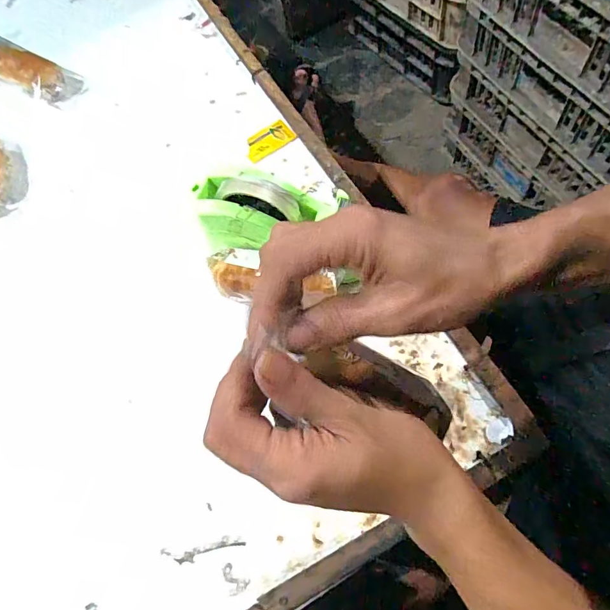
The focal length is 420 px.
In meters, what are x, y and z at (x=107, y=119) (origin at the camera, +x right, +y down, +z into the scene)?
(-0.310, -0.298, 0.692)

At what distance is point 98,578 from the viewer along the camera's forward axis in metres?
0.42

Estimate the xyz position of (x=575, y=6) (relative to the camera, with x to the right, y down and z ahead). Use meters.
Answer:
(0.308, -0.338, 0.439)

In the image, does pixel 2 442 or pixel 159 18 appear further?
pixel 159 18

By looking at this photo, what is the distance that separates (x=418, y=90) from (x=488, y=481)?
0.91 meters

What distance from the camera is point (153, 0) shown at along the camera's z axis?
79.8 centimetres

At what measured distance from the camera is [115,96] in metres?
0.71

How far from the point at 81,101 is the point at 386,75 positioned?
0.69 meters

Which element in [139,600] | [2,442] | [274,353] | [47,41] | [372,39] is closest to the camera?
[274,353]

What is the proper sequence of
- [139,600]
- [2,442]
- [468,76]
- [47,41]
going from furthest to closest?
[47,41] → [468,76] → [2,442] → [139,600]

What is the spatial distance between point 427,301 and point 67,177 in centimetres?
62.9

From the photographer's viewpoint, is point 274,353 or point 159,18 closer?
point 274,353

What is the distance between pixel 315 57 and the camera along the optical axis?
1.12 metres

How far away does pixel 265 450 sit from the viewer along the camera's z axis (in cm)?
19.6

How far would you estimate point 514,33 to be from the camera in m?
0.53

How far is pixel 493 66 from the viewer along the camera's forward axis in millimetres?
618

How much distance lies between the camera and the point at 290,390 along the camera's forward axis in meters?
0.20

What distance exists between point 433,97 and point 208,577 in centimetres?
100.0

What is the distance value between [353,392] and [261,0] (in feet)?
4.04

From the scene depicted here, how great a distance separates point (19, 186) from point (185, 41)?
0.37 metres

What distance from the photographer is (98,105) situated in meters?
0.71

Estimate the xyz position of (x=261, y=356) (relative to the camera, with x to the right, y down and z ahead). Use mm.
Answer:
(-18, 22, 191)

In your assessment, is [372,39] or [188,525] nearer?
[188,525]
